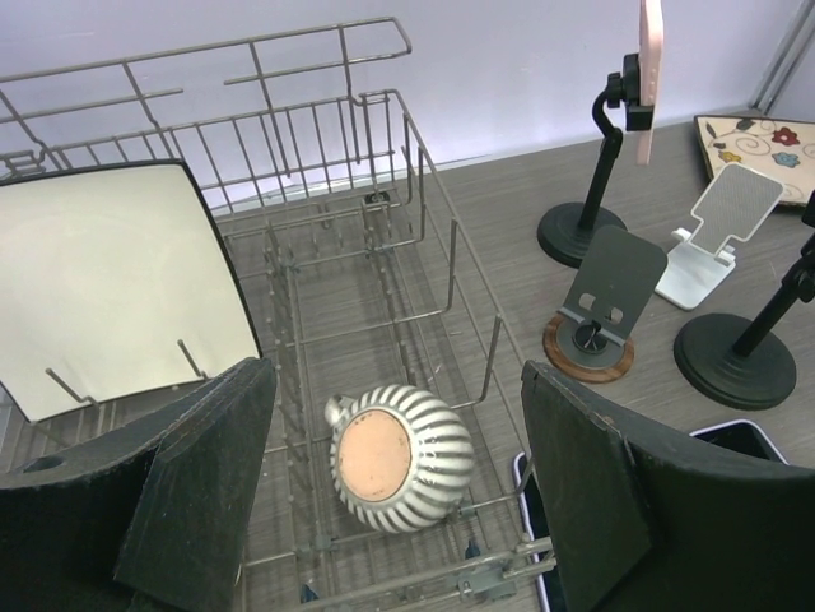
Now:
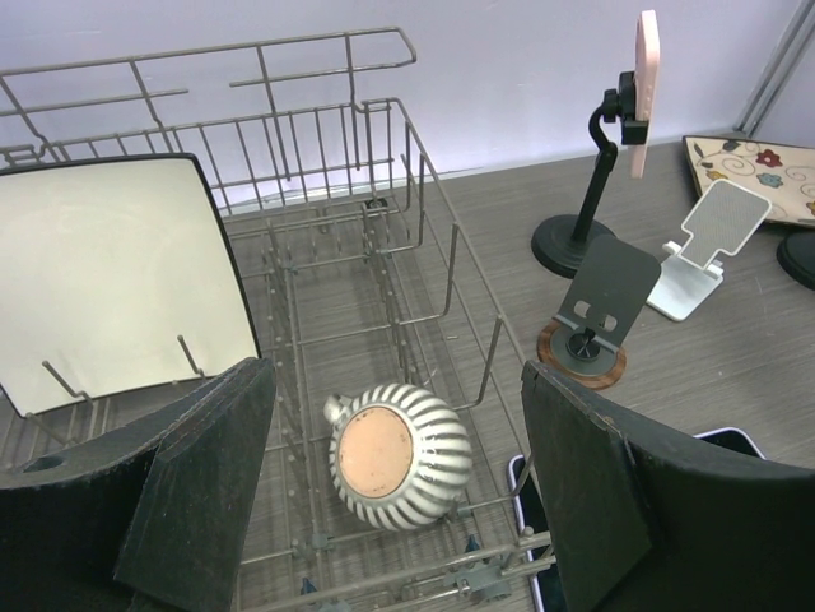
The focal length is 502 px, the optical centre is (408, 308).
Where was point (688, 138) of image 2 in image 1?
[700, 118]
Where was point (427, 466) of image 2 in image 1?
[426, 469]
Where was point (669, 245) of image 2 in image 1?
[678, 232]
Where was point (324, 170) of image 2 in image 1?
[323, 165]
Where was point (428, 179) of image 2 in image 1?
[427, 171]
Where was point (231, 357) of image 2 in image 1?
[231, 358]
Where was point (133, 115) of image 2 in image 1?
[131, 116]
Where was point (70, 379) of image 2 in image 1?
[75, 385]
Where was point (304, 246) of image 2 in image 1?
[307, 242]
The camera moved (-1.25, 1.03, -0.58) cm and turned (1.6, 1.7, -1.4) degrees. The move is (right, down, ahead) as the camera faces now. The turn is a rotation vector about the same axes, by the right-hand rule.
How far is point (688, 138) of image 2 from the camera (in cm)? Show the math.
Match in image 1: (700, 118)
Lens distortion: small
Corrected for the turn = (700, 118) rotated by (-1.6, -1.7, 1.4) degrees = (682, 144)
Parallax in x = 682 − 688 = -6 px, too small to triangulate
Depth ≈ 79.4 cm
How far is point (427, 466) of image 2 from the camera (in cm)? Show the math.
Match in image 1: (426, 469)
Lens distortion: small
Corrected for the turn = (426, 469) rotated by (-1.6, -1.7, 1.4) degrees = (407, 485)
Parallax in x = 407 − 427 = -20 px
Pixels from centre = 407 − 408 = -1 px
Depth = (focal length × move right − pixels from centre × move ahead) / parallax = (502 × (-1.25) − (-1) × (-0.58)) / (-20) = (-627.5 − 0.58) / (-20) = -628.08 / (-20) = 31.4 cm
